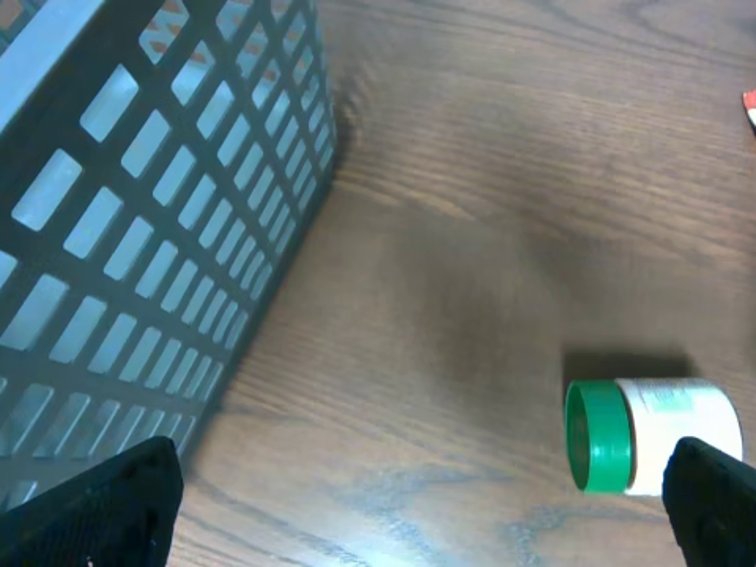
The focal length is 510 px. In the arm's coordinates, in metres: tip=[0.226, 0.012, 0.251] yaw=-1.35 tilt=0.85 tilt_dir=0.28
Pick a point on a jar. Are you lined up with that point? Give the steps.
Jar: pixel (629, 416)
Going straight down, the gripper lands at: (438, 486)
Offset right in the image: about 0.104 m
Offset up in the image: about 0.035 m
Image right, in the arm's axes = (cos(yaw), sin(yaw)) = (cos(-1.35), sin(-1.35)) = (0.219, -0.976)
Image up, in the arm's axes = (-sin(yaw), cos(yaw)) = (0.976, 0.219)
Move = offset right * image right + offset up * image up = 0.104 * (0.219, -0.976) + 0.035 * (0.976, 0.219) = (0.057, -0.094) m
Goal = tip + move = (0.226, 0.012) + (0.057, -0.094) = (0.283, -0.082) m
Length of the move = sqrt(0.057^2 + (-0.094)^2) = 0.110 m
Lined up (within 0.02 m)? 0.110 >= 0.02, so no
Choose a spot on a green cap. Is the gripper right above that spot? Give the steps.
Green cap: pixel (597, 422)
Going straight down, the gripper lands at: (438, 486)
Offset right in the image: about 0.088 m
Offset up in the image: about 0.031 m
Image right, in the arm's axes = (cos(yaw), sin(yaw)) = (cos(-1.35), sin(-1.35)) = (0.219, -0.976)
Image up, in the arm's axes = (-sin(yaw), cos(yaw)) = (0.976, 0.219)
Move = offset right * image right + offset up * image up = 0.088 * (0.219, -0.976) + 0.031 * (0.976, 0.219) = (0.050, -0.079) m
Goal = tip + move = (0.226, 0.012) + (0.050, -0.079) = (0.276, -0.067) m
Length of the move = sqrt(0.050^2 + (-0.079)^2) = 0.093 m
Lined up (within 0.02 m)? 0.093 >= 0.02, so no
